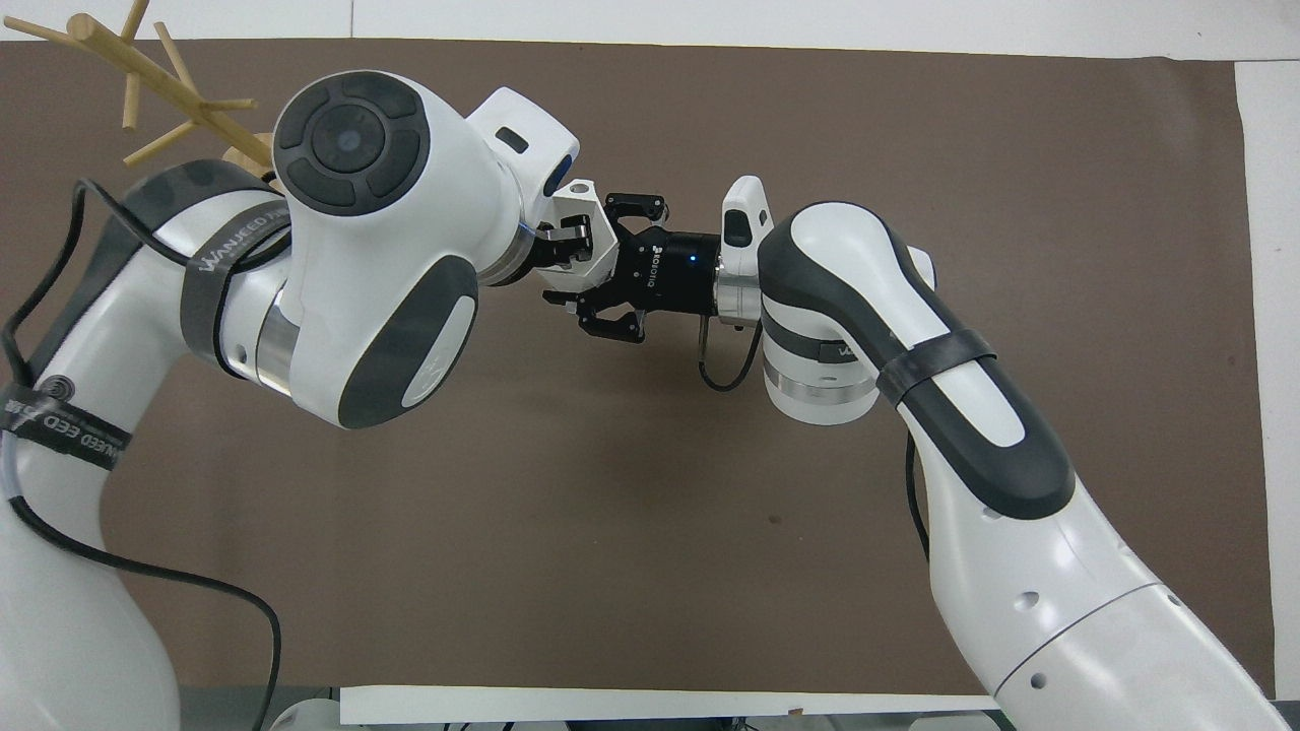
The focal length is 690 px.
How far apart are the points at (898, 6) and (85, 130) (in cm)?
105.3
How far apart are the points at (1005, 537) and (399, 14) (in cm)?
90.8
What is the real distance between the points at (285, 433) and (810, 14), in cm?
84.2
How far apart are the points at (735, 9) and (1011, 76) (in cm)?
36.3
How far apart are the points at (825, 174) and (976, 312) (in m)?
0.254
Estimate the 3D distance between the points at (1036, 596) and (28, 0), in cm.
127.9
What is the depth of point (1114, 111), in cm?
88.3
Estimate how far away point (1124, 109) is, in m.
0.884
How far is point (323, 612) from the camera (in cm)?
81.4
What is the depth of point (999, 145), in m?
0.878
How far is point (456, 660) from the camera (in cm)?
81.8
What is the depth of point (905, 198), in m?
0.876
